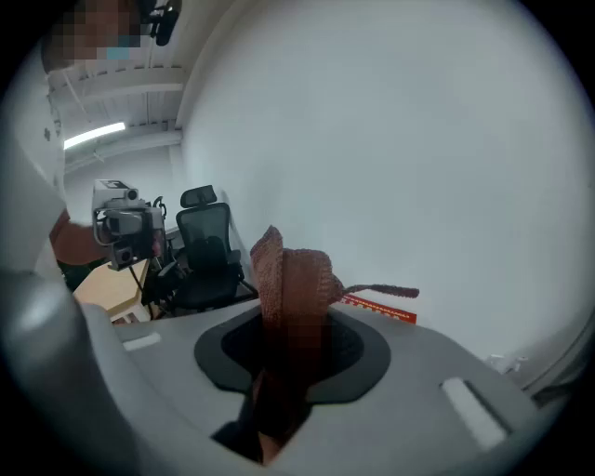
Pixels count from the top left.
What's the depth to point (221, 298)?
79.3 cm

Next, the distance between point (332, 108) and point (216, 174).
107.8 cm

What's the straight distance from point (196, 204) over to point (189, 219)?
14.0 cm

